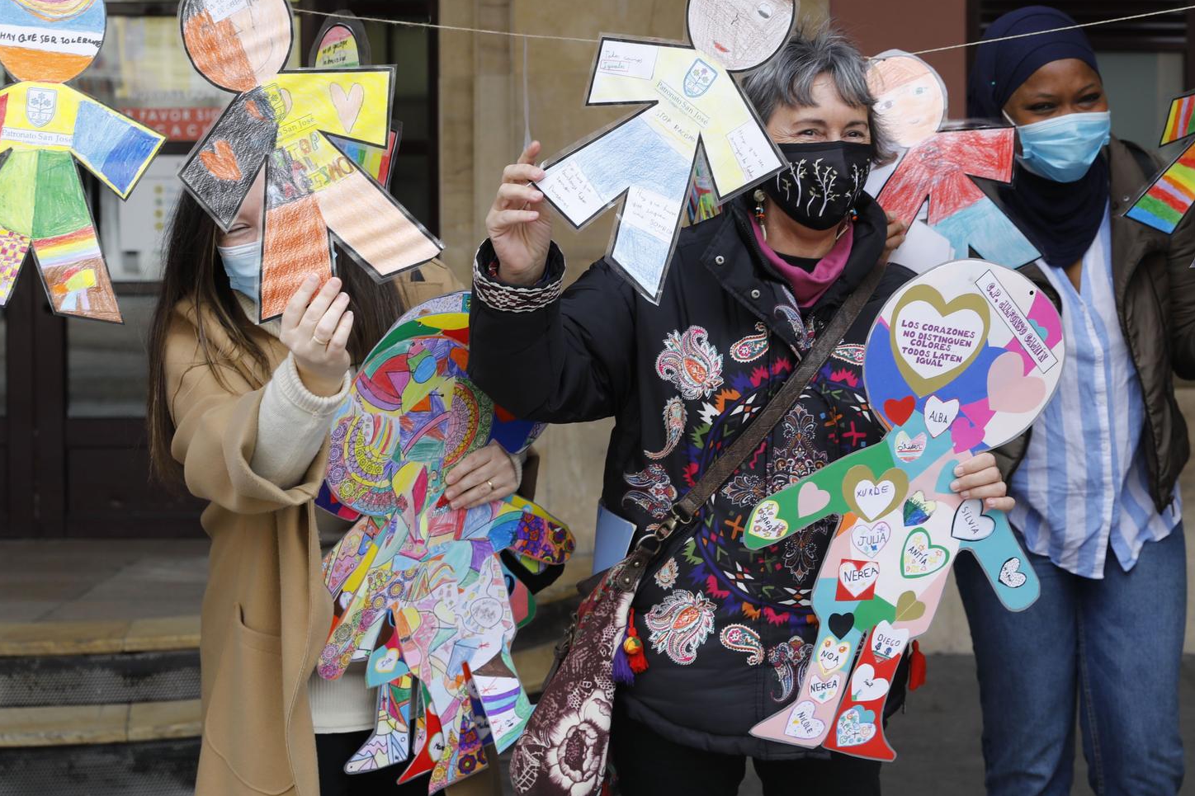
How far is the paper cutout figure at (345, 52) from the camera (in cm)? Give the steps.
Edge pixels: (324, 20), (390, 187)
Actual span ~ 28.8 cm
Span in the image = sqrt((390 - 324)**2 + (187 - 20)**2) = 180 px
Focal length ~ 1490 px
Distance from the camera = focal length * actual span / span in the image = 1490 * 28.8 / 180 = 238.4 cm
